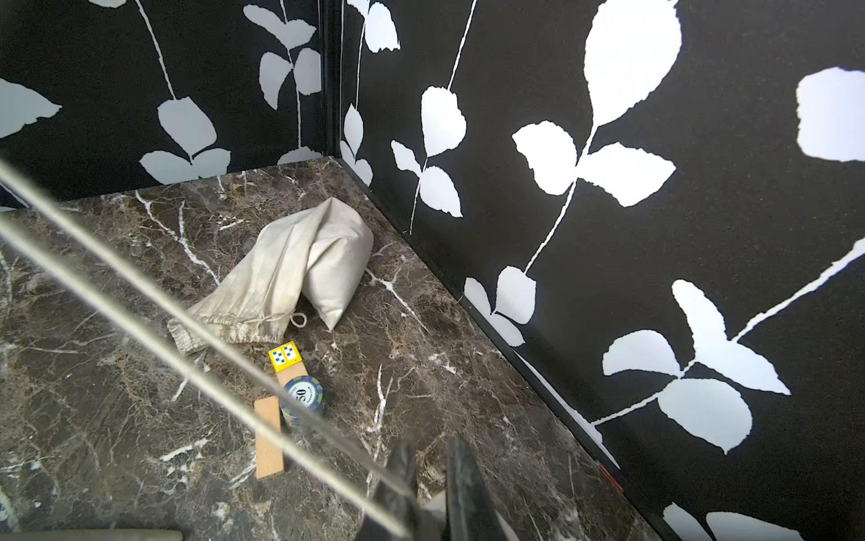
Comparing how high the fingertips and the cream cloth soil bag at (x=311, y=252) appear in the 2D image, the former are lower.
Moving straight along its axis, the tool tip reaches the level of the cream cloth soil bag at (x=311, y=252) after 29 centimetres.
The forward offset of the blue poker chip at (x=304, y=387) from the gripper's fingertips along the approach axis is 17 centimetres.
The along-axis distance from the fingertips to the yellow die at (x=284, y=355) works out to 22 centimetres.
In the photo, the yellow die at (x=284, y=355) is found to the left of the gripper.
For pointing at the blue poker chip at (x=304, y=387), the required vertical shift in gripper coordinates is down.
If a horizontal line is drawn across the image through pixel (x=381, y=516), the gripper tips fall above it.
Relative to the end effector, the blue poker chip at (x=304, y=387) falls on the left.
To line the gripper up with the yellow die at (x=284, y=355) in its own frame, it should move 17 centimetres to the left and 15 centimetres down.
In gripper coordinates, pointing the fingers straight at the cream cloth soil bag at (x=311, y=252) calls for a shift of 15 centimetres to the left and 6 centimetres down.
